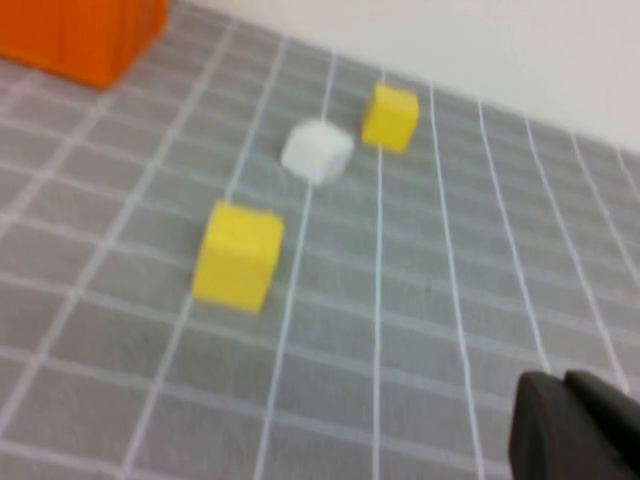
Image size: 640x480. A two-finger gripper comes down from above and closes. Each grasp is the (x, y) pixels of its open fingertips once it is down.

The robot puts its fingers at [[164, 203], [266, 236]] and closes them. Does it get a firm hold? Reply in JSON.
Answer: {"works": false, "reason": "slips"}

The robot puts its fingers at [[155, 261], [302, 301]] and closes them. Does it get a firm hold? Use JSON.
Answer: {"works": true}

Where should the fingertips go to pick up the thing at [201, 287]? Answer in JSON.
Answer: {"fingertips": [[176, 255], [289, 285]]}

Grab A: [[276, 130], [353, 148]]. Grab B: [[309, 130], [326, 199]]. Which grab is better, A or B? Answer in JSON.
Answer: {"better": "B", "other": "slips"}

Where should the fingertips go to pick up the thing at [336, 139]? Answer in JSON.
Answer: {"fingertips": [[273, 150], [355, 173]]}

